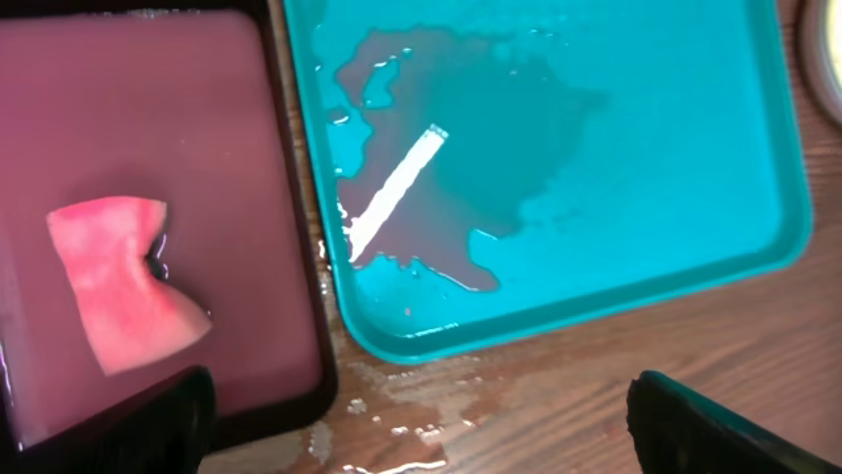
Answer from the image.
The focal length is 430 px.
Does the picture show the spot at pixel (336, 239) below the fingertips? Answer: no
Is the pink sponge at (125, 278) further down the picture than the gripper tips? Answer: no
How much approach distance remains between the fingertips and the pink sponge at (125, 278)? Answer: approx. 12.3 centimetres
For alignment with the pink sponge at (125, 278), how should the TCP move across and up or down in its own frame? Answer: 15.8 centimetres left, 4.7 centimetres down
